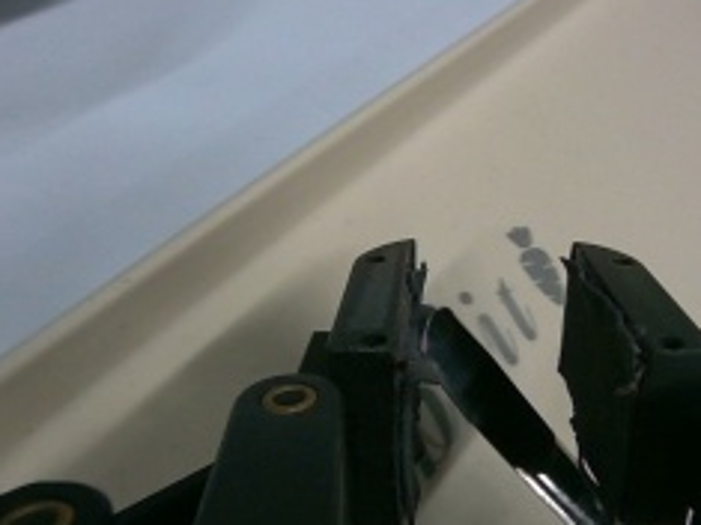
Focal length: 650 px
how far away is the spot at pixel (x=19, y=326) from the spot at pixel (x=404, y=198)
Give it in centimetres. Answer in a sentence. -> From the spot at pixel (x=404, y=198) to the spot at pixel (x=19, y=326) it is 7 centimetres.
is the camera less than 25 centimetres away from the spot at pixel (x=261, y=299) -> yes
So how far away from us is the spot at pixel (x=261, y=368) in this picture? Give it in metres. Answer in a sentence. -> The distance between the lens and the spot at pixel (x=261, y=368) is 0.11 metres.
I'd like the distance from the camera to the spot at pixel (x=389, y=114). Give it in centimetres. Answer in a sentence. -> The camera is separated from the spot at pixel (x=389, y=114) by 14 centimetres.
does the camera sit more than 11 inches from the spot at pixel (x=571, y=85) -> no
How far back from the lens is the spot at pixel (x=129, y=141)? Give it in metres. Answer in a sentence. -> In camera coordinates, the spot at pixel (x=129, y=141) has a depth of 0.13 metres.
